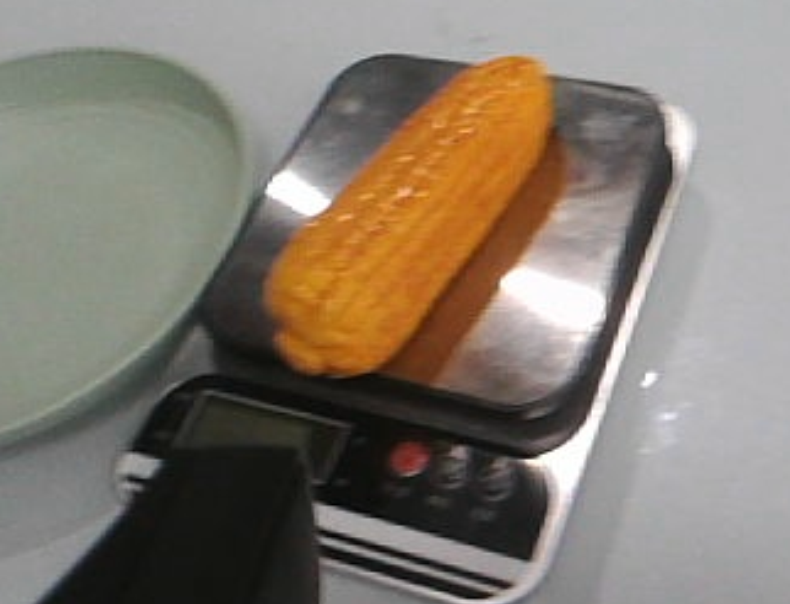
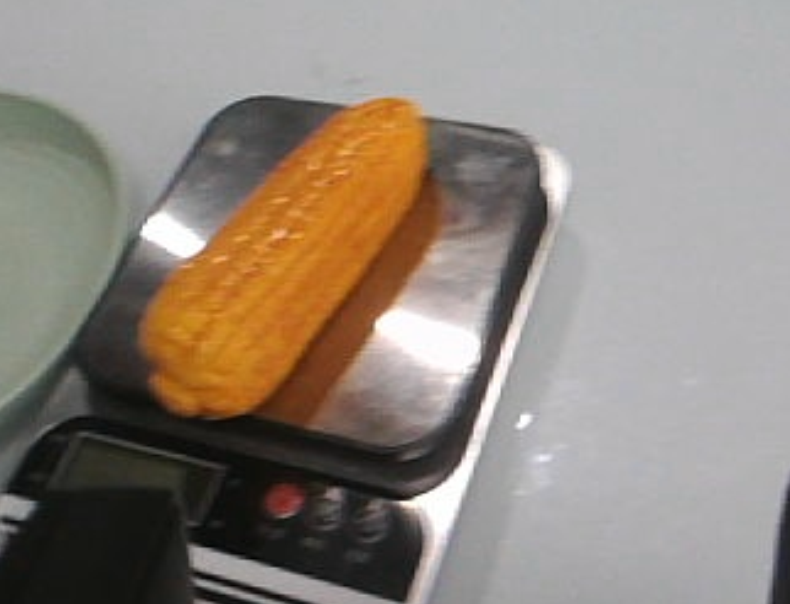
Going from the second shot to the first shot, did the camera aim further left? Yes.
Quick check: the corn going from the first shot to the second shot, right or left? Left.
